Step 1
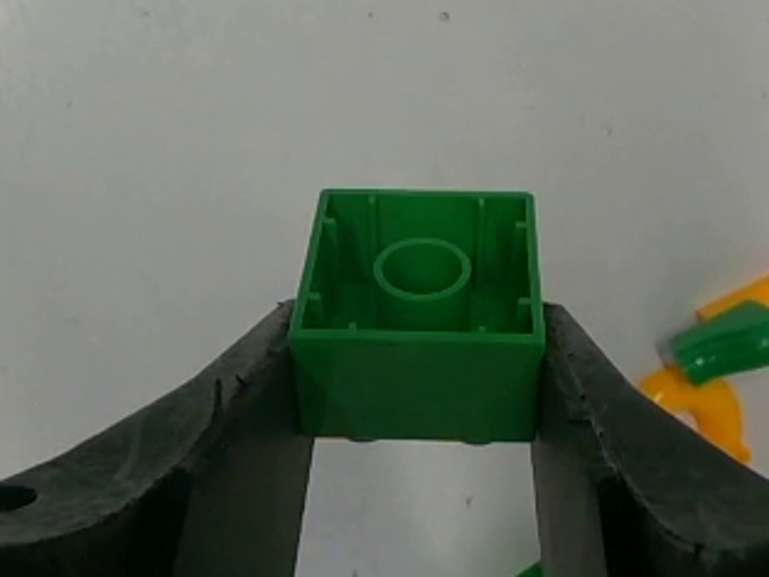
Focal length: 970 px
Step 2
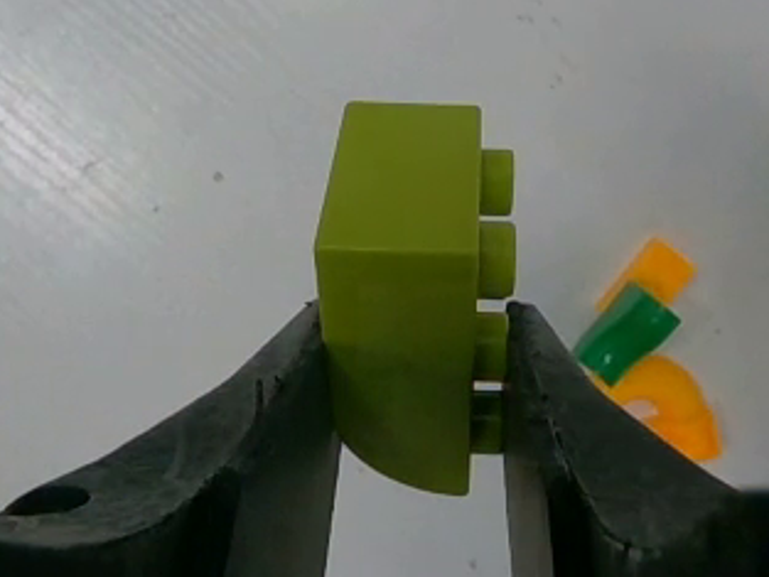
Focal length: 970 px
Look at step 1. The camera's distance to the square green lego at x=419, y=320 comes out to 0.128 meters.
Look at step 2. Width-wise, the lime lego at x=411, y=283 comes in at 0.025 meters.
